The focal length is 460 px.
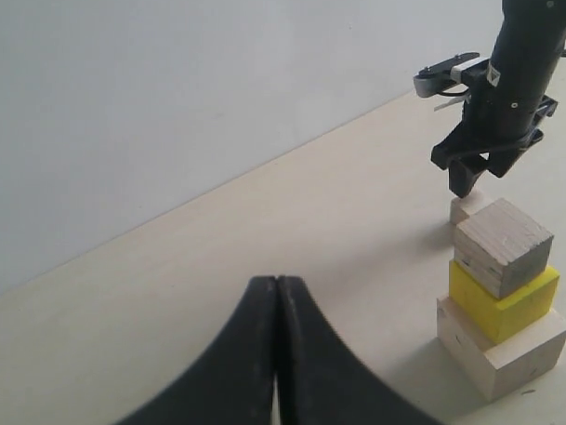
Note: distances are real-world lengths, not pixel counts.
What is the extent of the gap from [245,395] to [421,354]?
478 mm

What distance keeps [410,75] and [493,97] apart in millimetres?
381

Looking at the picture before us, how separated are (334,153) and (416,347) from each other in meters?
0.346

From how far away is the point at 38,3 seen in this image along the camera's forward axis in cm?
49.5

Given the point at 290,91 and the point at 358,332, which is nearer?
the point at 358,332

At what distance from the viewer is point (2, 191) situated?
61.5cm

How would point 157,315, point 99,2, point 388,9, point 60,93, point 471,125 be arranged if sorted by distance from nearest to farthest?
point 471,125
point 99,2
point 60,93
point 157,315
point 388,9

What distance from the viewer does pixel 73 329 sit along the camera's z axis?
0.639 m

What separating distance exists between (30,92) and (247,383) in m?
0.593

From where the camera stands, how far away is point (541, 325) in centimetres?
41.6

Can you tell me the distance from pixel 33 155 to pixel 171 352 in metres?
0.314

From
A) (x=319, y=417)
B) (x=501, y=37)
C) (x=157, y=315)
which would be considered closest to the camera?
(x=319, y=417)

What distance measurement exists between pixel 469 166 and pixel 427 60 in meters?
0.349

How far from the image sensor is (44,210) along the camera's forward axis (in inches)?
25.97

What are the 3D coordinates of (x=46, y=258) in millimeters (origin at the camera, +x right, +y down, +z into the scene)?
(-365, 70, 713)

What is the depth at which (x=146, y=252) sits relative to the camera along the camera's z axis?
0.704 meters

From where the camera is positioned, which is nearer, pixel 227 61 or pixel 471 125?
pixel 471 125

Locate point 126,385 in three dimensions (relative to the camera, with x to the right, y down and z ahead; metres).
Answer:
(-0.188, 0.207, 0.565)

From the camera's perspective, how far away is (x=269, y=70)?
66.9 cm

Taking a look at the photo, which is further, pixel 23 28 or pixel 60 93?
pixel 60 93

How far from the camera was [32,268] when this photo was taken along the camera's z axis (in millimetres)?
713

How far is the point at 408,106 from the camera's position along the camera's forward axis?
784 mm

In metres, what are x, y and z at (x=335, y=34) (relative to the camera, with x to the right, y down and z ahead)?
(0.078, -0.266, 0.677)
